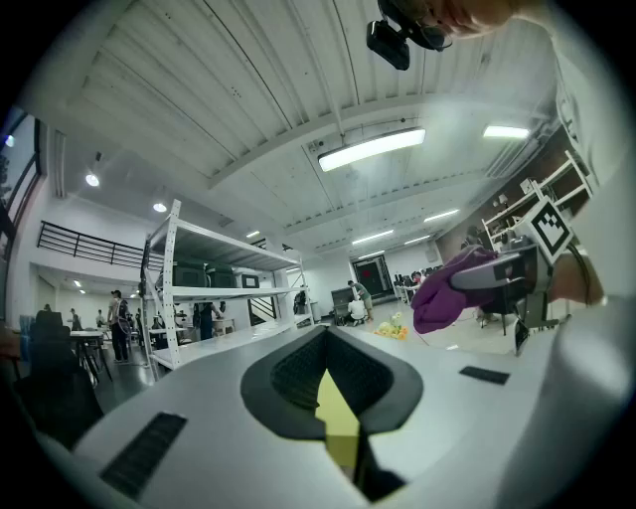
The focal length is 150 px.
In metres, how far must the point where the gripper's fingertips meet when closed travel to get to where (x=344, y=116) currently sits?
1.638

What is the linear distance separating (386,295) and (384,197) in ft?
15.052

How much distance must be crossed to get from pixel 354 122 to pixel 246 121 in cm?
100.3

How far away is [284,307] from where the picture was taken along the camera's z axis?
244.5cm

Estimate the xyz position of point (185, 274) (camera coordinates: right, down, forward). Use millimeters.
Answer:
(-896, 138, 795)

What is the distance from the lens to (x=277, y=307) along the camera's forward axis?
2.470 metres

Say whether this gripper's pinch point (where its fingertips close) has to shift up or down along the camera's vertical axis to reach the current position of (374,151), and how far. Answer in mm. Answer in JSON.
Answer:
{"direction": "up", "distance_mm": 1115}

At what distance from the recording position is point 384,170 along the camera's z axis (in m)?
2.125

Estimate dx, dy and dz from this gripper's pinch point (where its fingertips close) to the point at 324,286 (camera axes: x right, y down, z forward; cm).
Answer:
(16.3, 120.4, 556.0)

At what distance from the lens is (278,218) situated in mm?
2872

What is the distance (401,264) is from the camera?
5888mm

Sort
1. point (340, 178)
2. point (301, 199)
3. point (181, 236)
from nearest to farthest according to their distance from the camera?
point (181, 236) < point (340, 178) < point (301, 199)

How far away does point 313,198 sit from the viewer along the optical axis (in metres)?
2.506

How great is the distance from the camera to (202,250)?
3.822 ft

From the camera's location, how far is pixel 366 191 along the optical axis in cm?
261.1

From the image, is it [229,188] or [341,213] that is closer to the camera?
[229,188]

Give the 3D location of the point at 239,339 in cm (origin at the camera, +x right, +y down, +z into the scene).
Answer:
(-69.2, 74.0, 110.4)

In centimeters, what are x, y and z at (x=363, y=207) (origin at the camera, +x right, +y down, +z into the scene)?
(87.0, -94.8, 288.0)

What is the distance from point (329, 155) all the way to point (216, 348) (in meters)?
1.913

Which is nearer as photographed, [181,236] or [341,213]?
[181,236]

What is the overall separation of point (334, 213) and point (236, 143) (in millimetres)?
2172

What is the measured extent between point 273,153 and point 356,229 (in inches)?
130.39

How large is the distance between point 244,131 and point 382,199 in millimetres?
2580

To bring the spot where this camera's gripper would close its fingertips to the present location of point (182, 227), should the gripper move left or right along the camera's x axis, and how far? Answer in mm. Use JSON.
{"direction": "left", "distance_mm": 868}

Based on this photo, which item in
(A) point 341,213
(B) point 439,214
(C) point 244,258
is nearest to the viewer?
(C) point 244,258

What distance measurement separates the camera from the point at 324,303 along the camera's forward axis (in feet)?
18.238

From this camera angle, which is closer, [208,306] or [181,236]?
[181,236]
